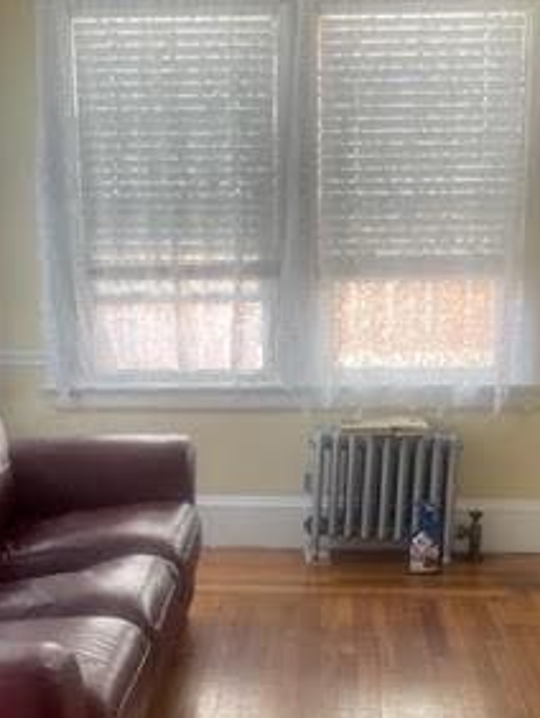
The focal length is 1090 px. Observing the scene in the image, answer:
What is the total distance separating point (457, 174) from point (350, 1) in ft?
2.59

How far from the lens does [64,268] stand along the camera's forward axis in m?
4.56

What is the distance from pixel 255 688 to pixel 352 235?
198 cm

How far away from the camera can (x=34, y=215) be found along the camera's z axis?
4612 mm

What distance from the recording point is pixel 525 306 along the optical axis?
4.51 m

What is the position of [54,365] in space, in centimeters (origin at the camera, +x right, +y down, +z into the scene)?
(-91, 3, 462)

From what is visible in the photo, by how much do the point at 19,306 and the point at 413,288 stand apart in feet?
5.45

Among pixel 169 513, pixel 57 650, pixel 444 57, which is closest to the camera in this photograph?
pixel 57 650

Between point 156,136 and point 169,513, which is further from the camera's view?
point 156,136

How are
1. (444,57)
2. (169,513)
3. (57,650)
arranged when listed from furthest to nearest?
(444,57) → (169,513) → (57,650)

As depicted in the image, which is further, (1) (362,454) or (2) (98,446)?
(1) (362,454)

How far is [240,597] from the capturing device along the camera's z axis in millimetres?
4106

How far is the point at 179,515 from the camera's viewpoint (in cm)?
347

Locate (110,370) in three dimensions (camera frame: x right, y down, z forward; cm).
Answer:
(-68, 5, 464)

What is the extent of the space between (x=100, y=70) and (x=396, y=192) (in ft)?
4.20

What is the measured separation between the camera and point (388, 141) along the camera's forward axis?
4464 millimetres

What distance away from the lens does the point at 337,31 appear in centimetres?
444

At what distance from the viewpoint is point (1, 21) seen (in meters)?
4.53

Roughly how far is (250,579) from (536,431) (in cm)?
137

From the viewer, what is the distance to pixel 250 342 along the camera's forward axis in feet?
15.1

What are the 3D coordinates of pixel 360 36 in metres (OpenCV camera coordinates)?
(0.35, -1.25, 4.43)

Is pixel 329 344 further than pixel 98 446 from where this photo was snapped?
Yes

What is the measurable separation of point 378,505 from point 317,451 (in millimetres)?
337
